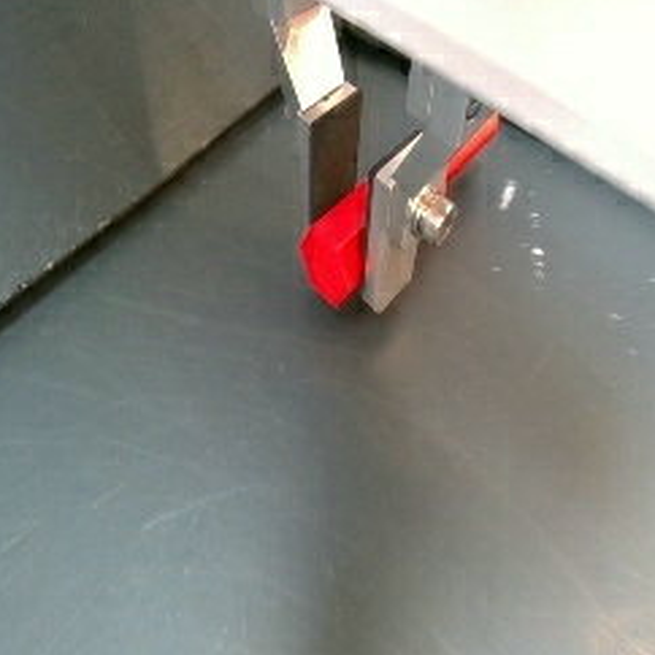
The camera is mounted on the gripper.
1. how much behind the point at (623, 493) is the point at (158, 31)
0.058 metres.
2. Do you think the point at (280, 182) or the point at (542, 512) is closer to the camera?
The point at (542, 512).
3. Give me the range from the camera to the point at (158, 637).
0.104 metres.
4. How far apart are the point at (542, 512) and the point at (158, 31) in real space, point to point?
0.199 metres.
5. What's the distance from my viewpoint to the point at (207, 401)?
0.136 metres.
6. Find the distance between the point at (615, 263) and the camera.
0.167 metres.
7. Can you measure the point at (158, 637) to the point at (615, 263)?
0.186 metres.
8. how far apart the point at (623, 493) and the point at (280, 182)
0.154 metres.
